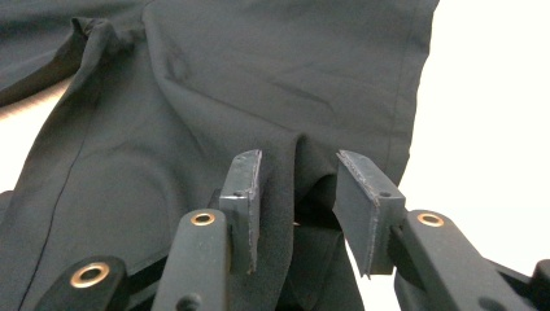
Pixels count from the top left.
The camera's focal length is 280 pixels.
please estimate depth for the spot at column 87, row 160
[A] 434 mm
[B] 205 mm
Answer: B
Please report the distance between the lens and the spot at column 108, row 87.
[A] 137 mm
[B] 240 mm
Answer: B
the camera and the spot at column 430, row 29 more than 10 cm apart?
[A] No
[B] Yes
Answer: B
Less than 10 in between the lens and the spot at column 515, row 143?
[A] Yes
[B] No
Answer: A
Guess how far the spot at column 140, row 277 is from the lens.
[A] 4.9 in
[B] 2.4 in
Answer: B
